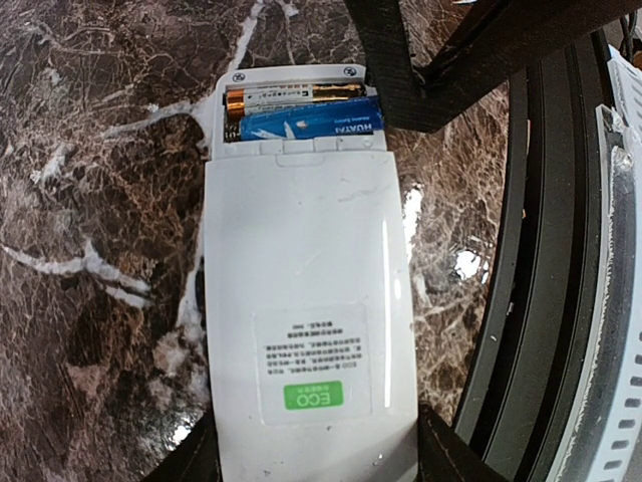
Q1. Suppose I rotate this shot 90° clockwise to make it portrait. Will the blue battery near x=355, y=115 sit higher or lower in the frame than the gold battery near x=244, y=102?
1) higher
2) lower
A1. 2

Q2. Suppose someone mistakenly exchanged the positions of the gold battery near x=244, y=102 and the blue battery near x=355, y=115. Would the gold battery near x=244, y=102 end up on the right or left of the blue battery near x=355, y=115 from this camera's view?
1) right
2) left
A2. 1

